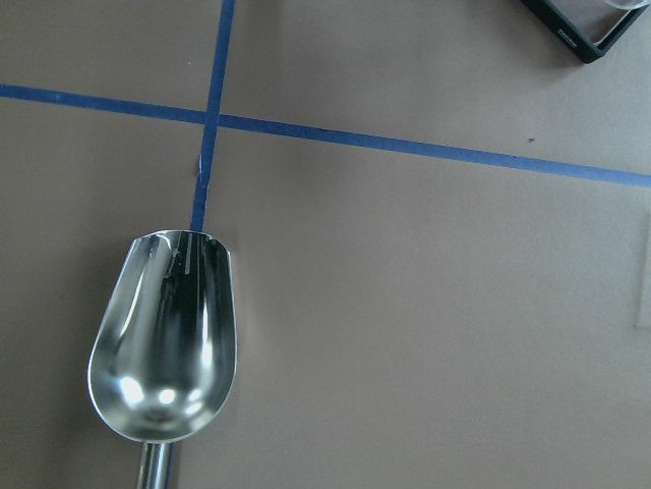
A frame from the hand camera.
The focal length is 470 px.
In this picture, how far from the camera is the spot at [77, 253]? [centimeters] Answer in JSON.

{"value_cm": 35.7}

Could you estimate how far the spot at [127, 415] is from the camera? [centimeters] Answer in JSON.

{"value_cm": 32.0}

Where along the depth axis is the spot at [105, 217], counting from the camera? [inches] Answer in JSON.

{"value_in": 14.2}

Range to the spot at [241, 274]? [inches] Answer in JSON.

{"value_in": 14.3}

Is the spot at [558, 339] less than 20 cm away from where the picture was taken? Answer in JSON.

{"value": false}

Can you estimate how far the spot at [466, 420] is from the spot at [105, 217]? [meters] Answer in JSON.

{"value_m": 0.322}

